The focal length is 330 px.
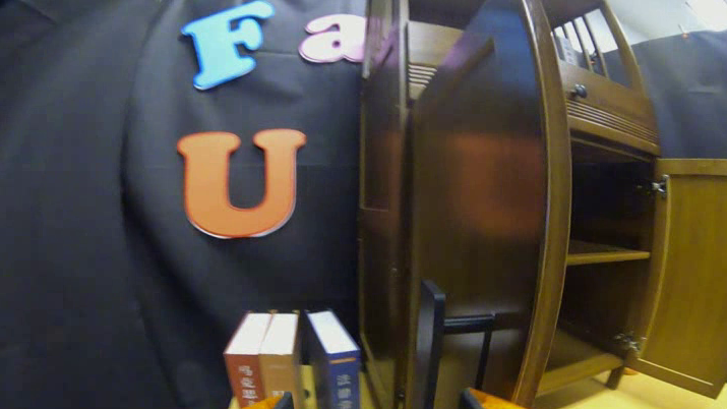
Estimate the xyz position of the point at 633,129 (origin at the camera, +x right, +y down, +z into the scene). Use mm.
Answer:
(470, -180, 418)

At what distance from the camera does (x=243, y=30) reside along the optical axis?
74.2 cm

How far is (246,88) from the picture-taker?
0.749 metres

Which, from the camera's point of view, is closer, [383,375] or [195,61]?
[383,375]

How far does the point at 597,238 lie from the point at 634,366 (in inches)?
13.44

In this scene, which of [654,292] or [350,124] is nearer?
[654,292]

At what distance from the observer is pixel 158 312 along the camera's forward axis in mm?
659

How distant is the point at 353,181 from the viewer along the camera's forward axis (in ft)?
2.631

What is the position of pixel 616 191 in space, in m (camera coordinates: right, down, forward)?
(0.536, -0.057, 0.544)

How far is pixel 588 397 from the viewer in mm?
443

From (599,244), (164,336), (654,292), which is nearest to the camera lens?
(654,292)

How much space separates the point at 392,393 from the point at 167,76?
0.933 m

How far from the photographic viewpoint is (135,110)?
648mm

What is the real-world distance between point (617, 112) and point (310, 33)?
773 mm

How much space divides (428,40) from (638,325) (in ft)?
2.243

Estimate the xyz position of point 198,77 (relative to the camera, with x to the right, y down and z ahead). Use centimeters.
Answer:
(-42.3, -38.9, 71.0)

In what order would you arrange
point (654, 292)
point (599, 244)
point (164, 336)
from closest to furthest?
point (654, 292), point (599, 244), point (164, 336)

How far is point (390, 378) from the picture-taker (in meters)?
0.373

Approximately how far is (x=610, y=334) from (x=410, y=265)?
0.554 metres

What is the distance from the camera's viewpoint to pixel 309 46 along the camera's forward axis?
30.94 inches

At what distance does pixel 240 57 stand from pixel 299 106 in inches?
9.39

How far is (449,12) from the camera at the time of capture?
0.694 metres

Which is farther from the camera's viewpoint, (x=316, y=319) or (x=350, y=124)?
(x=350, y=124)
